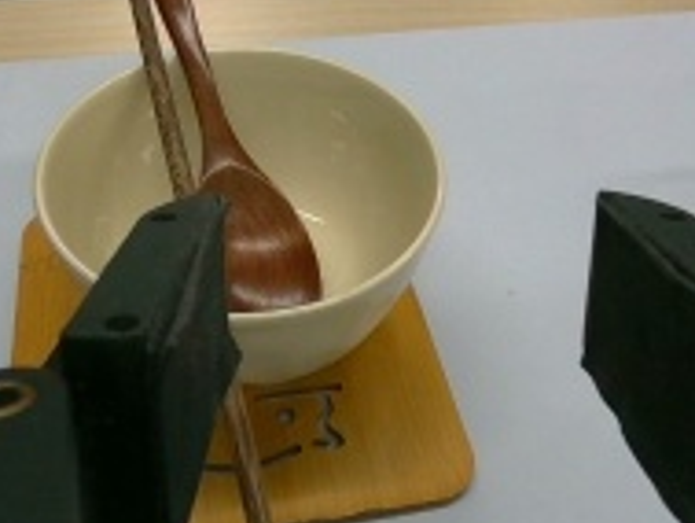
Compute the depth of the dark wooden spoon near 255,233 in camera coordinates.
1. 4.9 in 2. 10.0 in
-> 2.
What's the camera's distance to the orange coaster near 395,418?
1. 10.2 in 2. 20.5 in
-> 1.
closest to cam between the cream bowl near 347,171 and the point at 586,60?
1. the point at 586,60 2. the cream bowl near 347,171
-> 2.
the camera and the point at 490,517 more than 4 in apart?
1. No 2. Yes
-> 2.
Please compute the straight-line distance between the cream bowl near 347,171 and the orange coaster near 395,418.
1. 3.5 in 2. 0.7 in 3. 1.6 in 4. 7.7 in
-> 1.
what is distance of the point at 204,333 to the camera
1. 1.8 in 2. 3.5 in
-> 2.
Which sits in front relative to the camera, the point at 542,521 or the point at 288,112?
1. the point at 288,112 2. the point at 542,521
-> 2.
Please verify whether the lens is less than 30 in from the point at 387,377.
1. No 2. Yes
-> 2.
